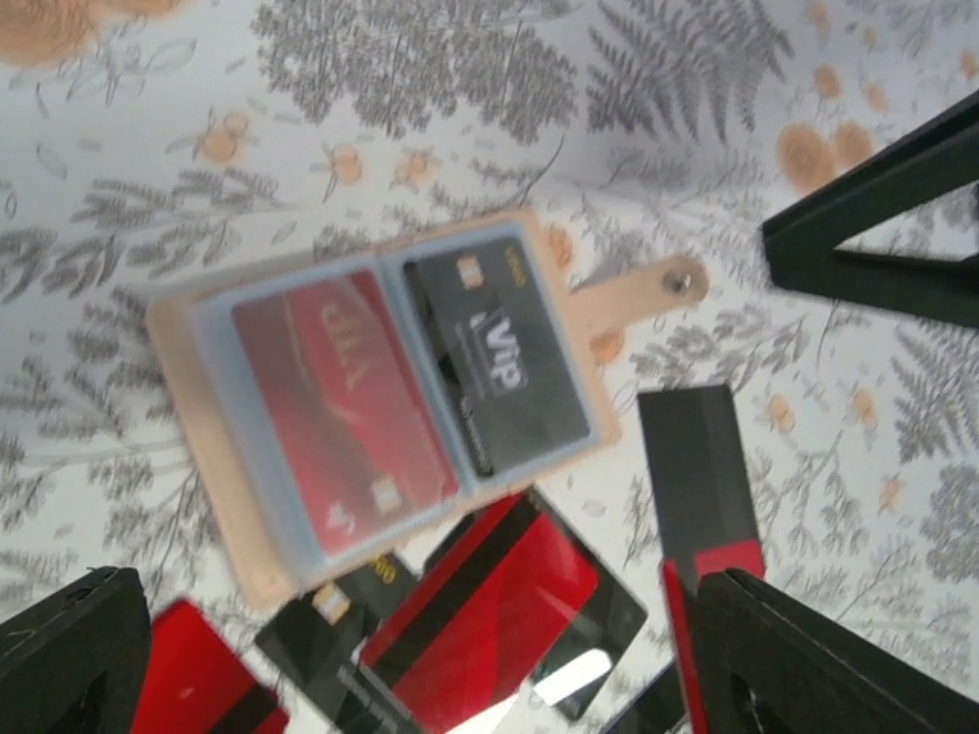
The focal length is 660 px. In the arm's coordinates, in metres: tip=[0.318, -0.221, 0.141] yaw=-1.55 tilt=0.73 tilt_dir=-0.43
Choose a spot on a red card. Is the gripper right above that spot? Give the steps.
Red card: pixel (341, 415)
Spot straight below the gripper: (285, 553)
Gap right in the image: about 0.017 m
Gap up in the image: about 0.044 m
Image right, in the arm's axes = (cos(yaw), sin(yaw)) = (cos(-1.55), sin(-1.55)) = (0.021, -1.000)
Image up, in the arm's axes = (-sin(yaw), cos(yaw)) = (1.000, 0.021)
Move = gap right * image right + gap up * image up = 0.017 * (0.021, -1.000) + 0.044 * (1.000, 0.021) = (0.044, -0.016) m
New position = tip + move = (0.318, -0.221) + (0.044, -0.016) = (0.362, -0.237) m
Distance to move = sqrt(0.044^2 + (-0.016)^2) = 0.047 m
Lined up (within 0.02 m)? 0.047 >= 0.02, so no
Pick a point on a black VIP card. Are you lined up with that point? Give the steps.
Black VIP card: pixel (496, 360)
Spot straight below the gripper: (285, 553)
Gap right in the image: about 0.078 m
Gap up in the image: about 0.068 m
Image right, in the arm's axes = (cos(yaw), sin(yaw)) = (cos(-1.55), sin(-1.55)) = (0.021, -1.000)
Image up, in the arm's axes = (-sin(yaw), cos(yaw)) = (1.000, 0.021)
Move = gap right * image right + gap up * image up = 0.078 * (0.021, -1.000) + 0.068 * (1.000, 0.021) = (0.070, -0.077) m
New position = tip + move = (0.318, -0.221) + (0.070, -0.077) = (0.388, -0.298) m
Distance to move = sqrt(0.070^2 + (-0.077)^2) = 0.104 m
Lined up (within 0.02 m)? 0.104 >= 0.02, so no
